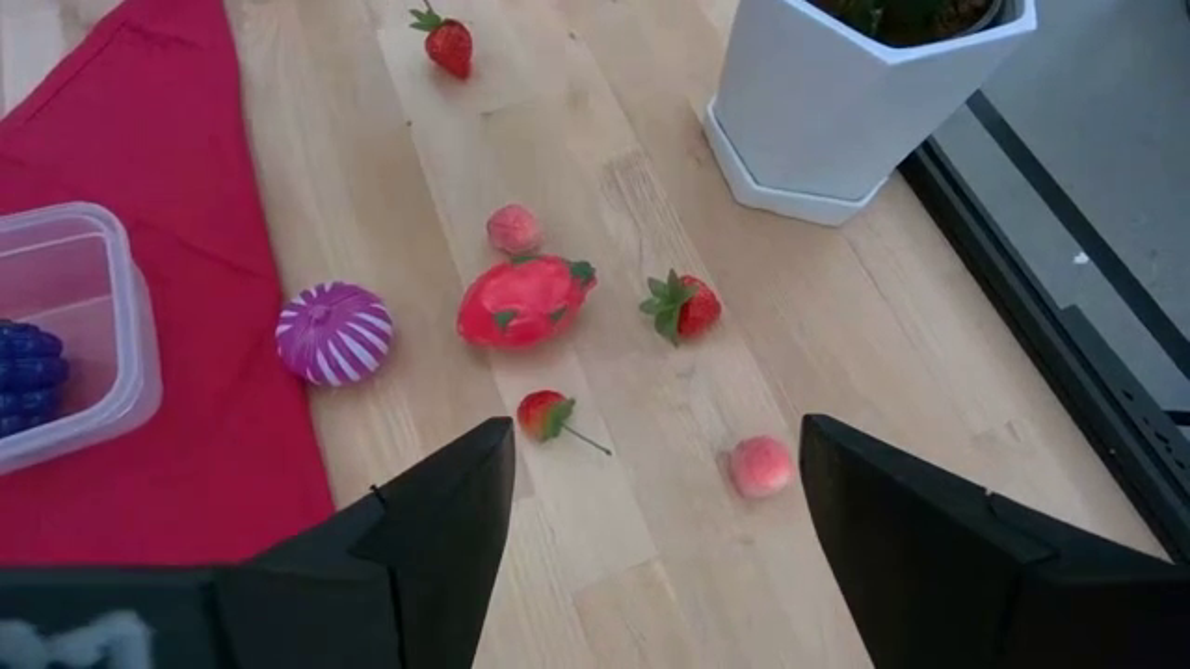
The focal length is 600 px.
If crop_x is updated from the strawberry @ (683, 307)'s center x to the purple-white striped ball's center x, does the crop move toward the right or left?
left
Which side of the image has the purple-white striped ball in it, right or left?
left
